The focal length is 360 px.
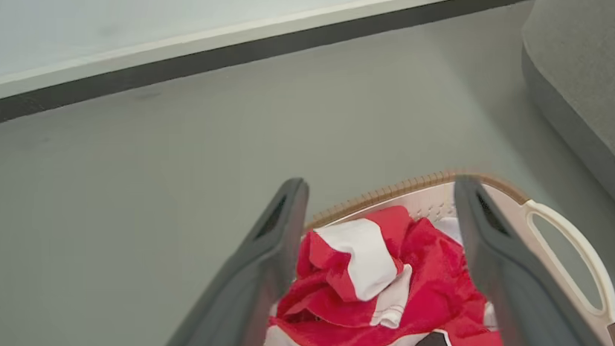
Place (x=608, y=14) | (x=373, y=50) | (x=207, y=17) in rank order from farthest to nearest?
(x=373, y=50) > (x=207, y=17) > (x=608, y=14)

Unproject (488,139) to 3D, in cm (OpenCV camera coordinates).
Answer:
(27.6, -5.1, 51.7)

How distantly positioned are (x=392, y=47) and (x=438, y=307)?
479 millimetres

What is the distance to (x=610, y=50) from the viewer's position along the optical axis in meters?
0.333

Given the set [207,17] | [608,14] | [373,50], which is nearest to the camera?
[608,14]

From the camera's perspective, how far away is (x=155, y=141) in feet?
1.809

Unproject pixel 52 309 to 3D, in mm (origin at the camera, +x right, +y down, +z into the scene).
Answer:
(-276, 149, 445)

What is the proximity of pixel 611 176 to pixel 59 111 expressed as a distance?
768 millimetres

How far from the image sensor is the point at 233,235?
0.471 meters

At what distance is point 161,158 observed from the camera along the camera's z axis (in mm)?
537

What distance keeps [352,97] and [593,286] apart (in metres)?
0.426

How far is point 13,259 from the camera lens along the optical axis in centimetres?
47.8

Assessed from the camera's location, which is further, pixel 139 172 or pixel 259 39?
pixel 259 39

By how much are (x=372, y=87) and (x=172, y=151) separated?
0.314 metres

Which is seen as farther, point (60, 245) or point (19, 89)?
point (19, 89)

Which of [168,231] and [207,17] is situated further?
[207,17]

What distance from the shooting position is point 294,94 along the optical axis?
58.2 cm

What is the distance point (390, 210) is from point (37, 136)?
52.6 centimetres

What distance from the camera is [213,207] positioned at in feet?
1.620

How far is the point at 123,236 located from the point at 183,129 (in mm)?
164

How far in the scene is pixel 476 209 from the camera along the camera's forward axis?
0.280 feet

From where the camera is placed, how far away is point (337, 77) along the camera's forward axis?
1.953 feet

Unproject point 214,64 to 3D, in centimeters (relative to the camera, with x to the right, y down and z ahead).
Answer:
(-14.7, -17.6, 60.9)
